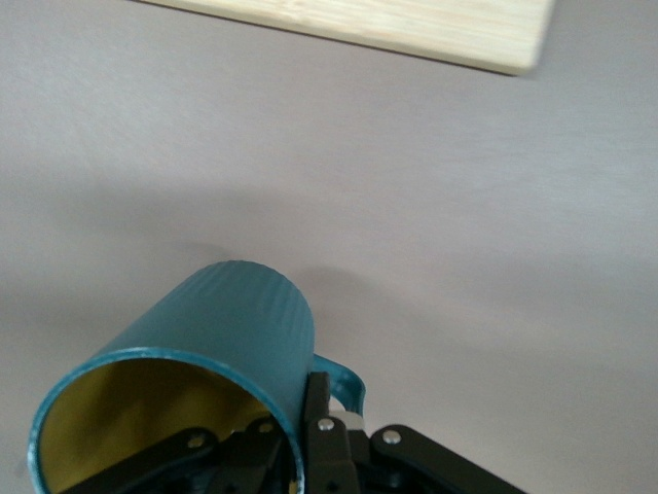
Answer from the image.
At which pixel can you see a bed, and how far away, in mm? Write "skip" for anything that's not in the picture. skip
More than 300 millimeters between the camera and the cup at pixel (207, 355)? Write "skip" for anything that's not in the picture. No
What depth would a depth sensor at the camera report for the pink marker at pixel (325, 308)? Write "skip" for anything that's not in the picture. skip
